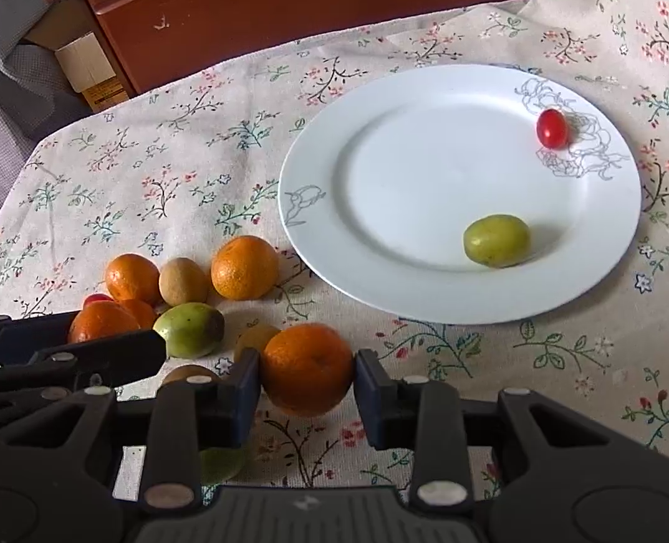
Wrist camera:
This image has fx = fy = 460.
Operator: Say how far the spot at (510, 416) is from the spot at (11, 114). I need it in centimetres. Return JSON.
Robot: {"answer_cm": 66}
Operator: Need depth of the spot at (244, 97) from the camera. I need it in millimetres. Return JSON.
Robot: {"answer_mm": 361}
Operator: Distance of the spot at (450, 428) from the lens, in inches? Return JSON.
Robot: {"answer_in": 3}
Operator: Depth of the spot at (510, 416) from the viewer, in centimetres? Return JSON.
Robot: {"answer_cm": 8}
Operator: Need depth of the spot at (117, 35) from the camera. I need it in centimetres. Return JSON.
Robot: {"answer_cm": 36}
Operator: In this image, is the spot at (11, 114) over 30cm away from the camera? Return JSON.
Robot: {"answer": true}
